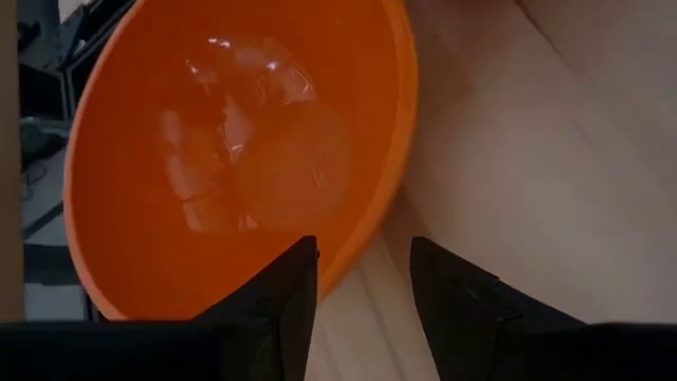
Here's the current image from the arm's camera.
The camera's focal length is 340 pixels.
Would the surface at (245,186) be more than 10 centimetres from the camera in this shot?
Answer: yep
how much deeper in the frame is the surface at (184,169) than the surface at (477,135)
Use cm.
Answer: 4.2
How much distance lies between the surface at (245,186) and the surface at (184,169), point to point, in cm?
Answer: 4.5
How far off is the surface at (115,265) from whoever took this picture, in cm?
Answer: 19.7
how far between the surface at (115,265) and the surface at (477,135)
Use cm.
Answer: 22.5
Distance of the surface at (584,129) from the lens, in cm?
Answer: 18.1
